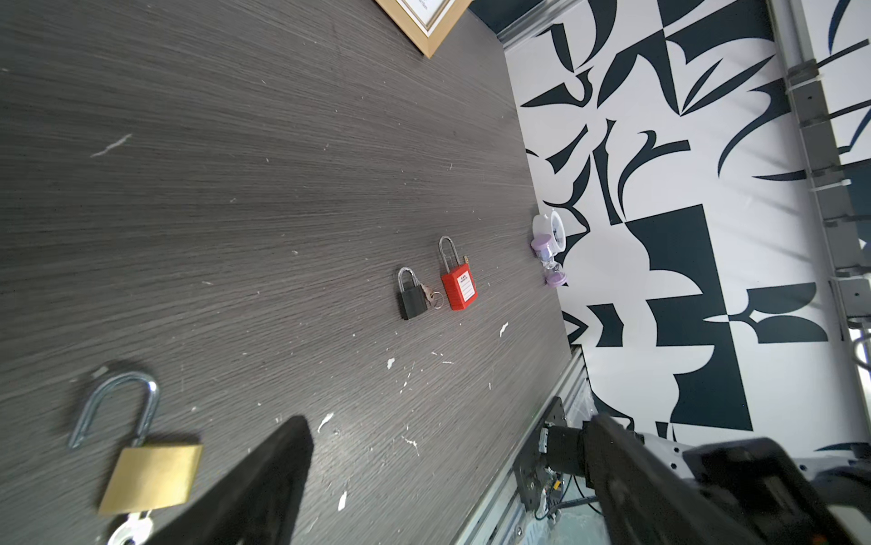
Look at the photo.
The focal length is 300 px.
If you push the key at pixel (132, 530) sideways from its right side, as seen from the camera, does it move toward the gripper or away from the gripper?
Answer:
Away from the gripper.
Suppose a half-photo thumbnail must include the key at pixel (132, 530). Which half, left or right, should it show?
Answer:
Left.
